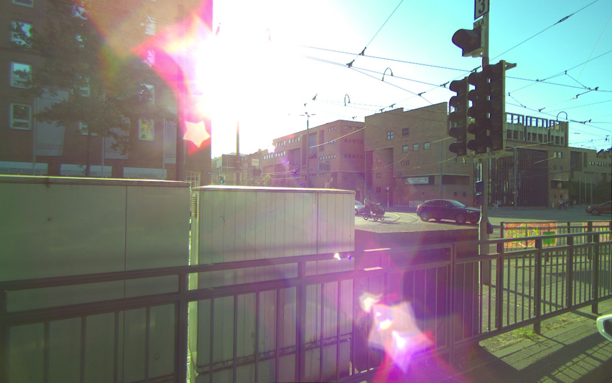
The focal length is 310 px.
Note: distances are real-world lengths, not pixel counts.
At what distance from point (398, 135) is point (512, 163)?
22488mm

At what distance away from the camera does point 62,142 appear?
74.8 ft

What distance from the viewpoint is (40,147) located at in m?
18.6

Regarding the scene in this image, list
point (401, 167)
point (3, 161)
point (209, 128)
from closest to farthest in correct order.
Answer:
point (3, 161) → point (209, 128) → point (401, 167)

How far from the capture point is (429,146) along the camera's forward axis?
64159 millimetres

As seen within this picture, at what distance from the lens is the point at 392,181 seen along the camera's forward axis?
208ft

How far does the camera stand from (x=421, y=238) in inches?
472

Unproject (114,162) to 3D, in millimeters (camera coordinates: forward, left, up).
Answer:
(24333, 15051, 2316)

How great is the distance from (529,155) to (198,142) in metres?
69.7

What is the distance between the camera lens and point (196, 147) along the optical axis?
27381 millimetres

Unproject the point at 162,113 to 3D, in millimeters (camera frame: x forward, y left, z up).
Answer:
(13157, 6114, 3223)

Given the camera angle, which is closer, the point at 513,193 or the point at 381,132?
the point at 513,193

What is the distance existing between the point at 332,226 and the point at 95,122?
430 inches

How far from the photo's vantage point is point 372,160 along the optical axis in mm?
75542

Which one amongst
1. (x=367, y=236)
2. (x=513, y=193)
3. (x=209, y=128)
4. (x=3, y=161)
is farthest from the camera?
(x=513, y=193)

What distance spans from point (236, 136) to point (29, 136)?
16.2 metres

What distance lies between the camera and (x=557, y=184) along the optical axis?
78541 mm

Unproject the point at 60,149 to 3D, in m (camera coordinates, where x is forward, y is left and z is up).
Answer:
(19.02, 15.04, 2.60)

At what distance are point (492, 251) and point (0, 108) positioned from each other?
29.7m

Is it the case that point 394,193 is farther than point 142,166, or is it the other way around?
point 394,193

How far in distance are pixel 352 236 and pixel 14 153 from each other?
24151mm

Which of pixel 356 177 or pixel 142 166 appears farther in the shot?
pixel 356 177

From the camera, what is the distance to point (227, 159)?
107 feet
